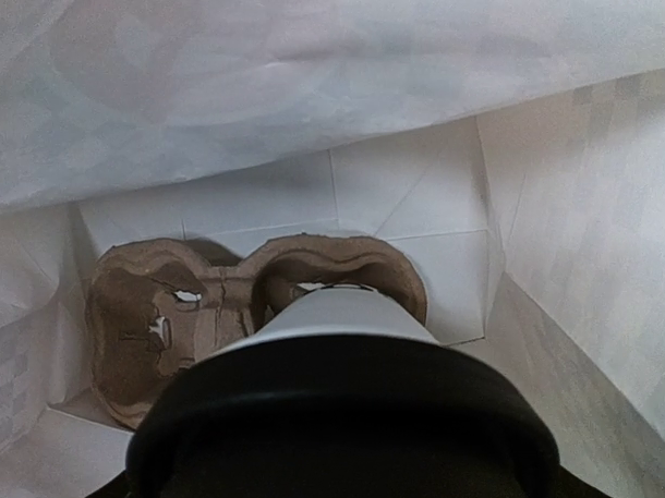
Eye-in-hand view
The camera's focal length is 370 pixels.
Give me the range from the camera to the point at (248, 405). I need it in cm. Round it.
Maybe 5 cm.
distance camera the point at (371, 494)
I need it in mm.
Approximately 41 mm.
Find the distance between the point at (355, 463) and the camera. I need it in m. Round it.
I'd estimate 0.05 m.
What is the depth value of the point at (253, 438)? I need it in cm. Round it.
Somewhere near 5 cm.
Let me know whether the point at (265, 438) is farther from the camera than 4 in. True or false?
false
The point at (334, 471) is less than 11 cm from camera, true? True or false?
true
